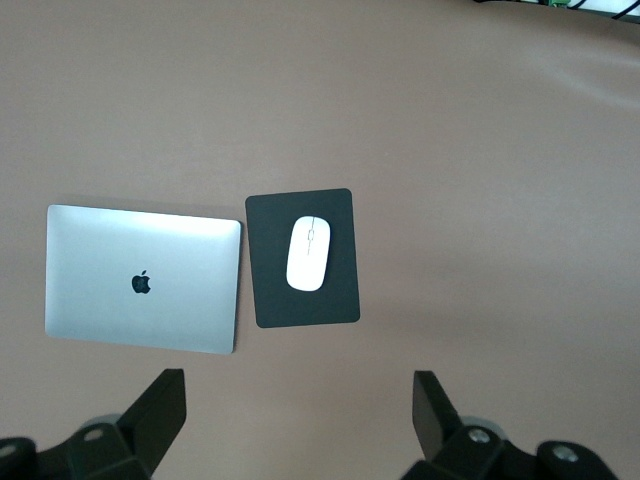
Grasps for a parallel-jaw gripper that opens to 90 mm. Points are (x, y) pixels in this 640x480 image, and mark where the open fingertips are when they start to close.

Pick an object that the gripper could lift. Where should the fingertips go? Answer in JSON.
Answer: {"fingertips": [[283, 250], [334, 256]]}

